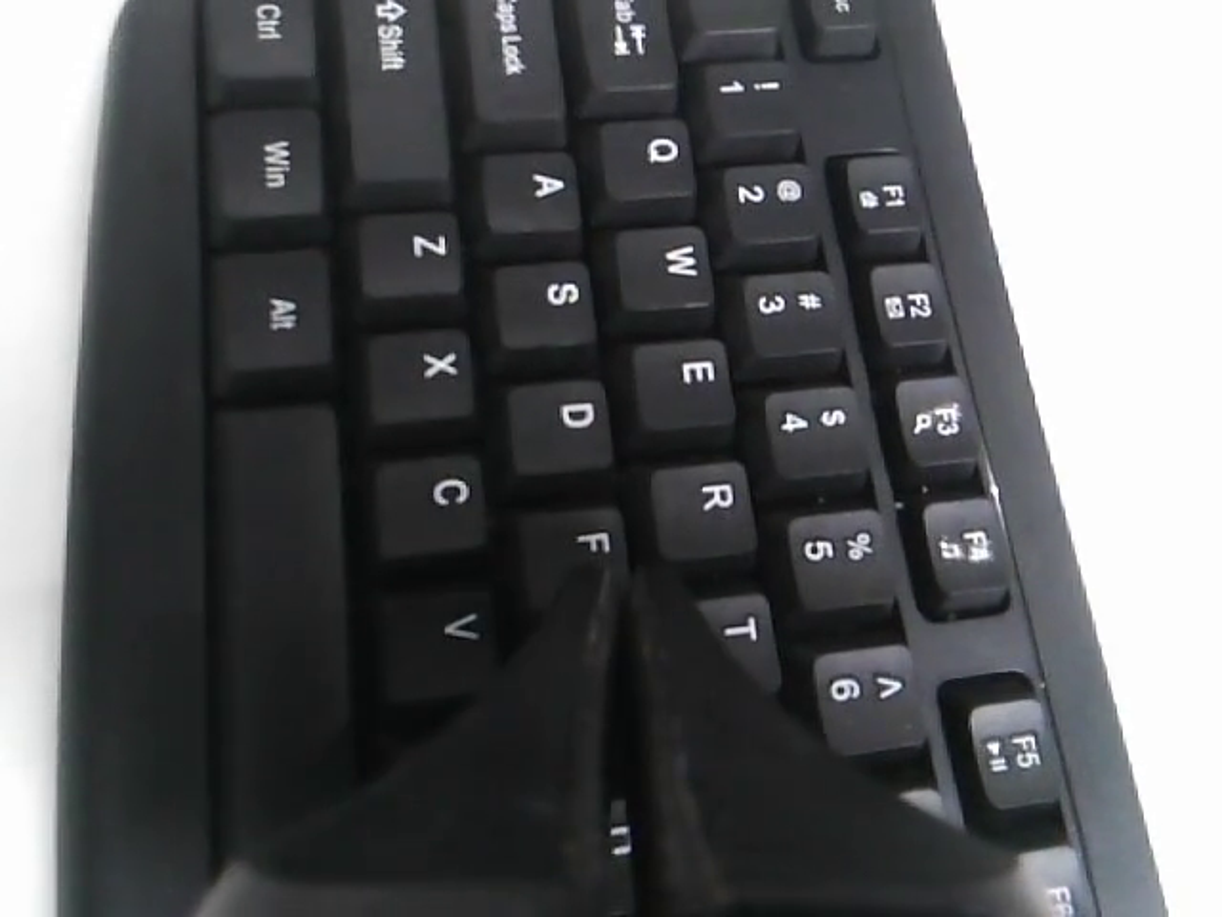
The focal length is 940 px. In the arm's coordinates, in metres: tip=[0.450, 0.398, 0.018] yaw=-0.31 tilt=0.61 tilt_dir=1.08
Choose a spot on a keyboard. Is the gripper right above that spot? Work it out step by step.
Keyboard: at (485, 297)
Spot straight below the gripper: (612, 682)
Offset right in the image ≈ -0.020 m
Offset up in the image ≈ 0.056 m
Image right, in the arm's axes = (cos(yaw), sin(yaw)) = (cos(-0.31), sin(-0.31)) = (0.952, -0.305)
Image up, in the arm's axes = (-sin(yaw), cos(yaw)) = (0.305, 0.952)
Move = offset right × image right + offset up × image up = -0.020 × (0.952, -0.305) + 0.056 × (0.305, 0.952) = (-0.002, 0.059) m
Target = tip + move = (0.450, 0.398) + (-0.002, 0.059) = (0.448, 0.457) m
Distance to move = √((-0.002)² + 0.059²) = 0.059 m
Lined up (within 0.02 m)? 0.059 ≥ 0.02, so no
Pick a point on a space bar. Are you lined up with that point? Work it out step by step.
Space bar: at (287, 753)
Spot straight below the gripper: (612, 682)
Offset right in the image ≈ -0.041 m
Offset up in the image ≈ -0.009 m
Image right, in the arm's axes = (cos(yaw), sin(yaw)) = (cos(-0.31), sin(-0.31)) = (0.952, -0.305)
Image up, in the arm's axes = (-sin(yaw), cos(yaw)) = (0.305, 0.952)
Move = offset right × image right + offset up × image up = -0.041 × (0.952, -0.305) + (-0.009) × (0.305, 0.952) = (-0.042, 0.004) m
Target = tip + move = (0.450, 0.398) + (-0.042, 0.004) = (0.408, 0.402) m
Distance to move = √((-0.042)² + 0.004²) = 0.042 m
Lined up (within 0.02 m)? 0.042 ≥ 0.02, so no
